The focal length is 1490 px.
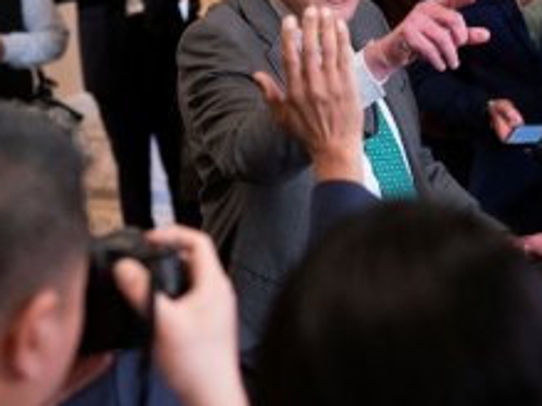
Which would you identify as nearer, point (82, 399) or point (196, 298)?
point (196, 298)

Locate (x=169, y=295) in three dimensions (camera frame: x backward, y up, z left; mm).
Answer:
(-1205, -75, 82)

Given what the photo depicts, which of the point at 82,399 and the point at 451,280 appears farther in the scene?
the point at 82,399

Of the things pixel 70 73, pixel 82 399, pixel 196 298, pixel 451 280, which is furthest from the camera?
pixel 70 73

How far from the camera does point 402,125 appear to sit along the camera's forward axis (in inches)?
92.4

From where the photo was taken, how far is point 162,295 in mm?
1184

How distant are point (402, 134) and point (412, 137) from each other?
0.03 meters

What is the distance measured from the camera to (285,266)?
214cm

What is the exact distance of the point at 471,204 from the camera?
7.61ft

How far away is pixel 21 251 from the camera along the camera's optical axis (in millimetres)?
1110

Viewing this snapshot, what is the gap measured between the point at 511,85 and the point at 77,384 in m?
1.90

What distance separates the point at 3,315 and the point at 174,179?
3917mm

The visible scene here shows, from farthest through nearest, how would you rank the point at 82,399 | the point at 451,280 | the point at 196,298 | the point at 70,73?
1. the point at 70,73
2. the point at 82,399
3. the point at 196,298
4. the point at 451,280

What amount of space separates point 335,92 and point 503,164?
1.49 meters

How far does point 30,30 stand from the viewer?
14.8 ft

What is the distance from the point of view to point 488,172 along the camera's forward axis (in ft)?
10.2

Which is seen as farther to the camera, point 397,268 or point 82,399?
point 82,399

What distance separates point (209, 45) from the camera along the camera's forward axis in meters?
2.28

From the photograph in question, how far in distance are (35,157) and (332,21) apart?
1.86ft

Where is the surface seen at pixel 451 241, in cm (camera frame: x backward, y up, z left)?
(-85, -2, -10)

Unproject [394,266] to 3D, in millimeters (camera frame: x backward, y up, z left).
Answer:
(-832, -35, -69)

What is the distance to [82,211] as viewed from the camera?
3.92ft

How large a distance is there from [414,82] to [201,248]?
192 centimetres
